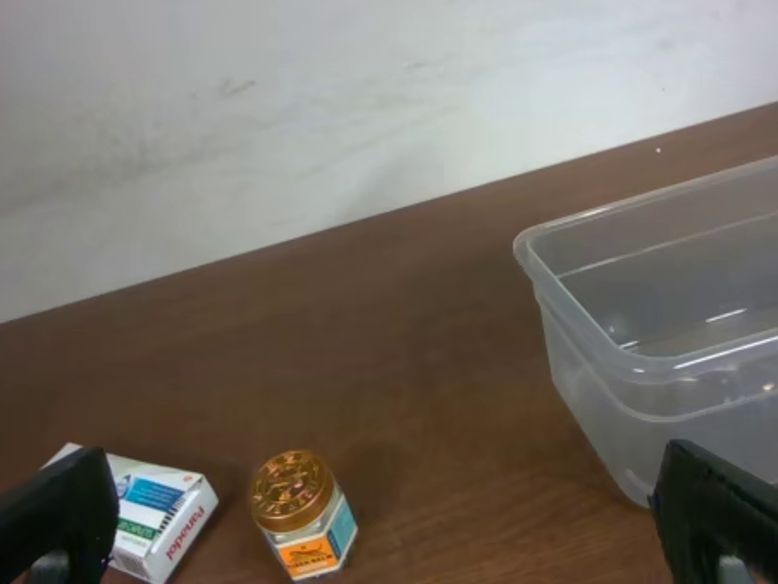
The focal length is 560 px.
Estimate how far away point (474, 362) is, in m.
0.39
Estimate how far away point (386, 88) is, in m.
0.57
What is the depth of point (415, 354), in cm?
40.7
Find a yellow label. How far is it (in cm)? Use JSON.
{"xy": [310, 557], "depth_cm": 26.2}
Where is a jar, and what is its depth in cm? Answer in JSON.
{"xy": [303, 515], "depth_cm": 25.0}
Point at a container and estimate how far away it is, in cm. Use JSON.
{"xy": [739, 290], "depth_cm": 34.7}
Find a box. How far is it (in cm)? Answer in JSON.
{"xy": [166, 495], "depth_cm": 30.2}
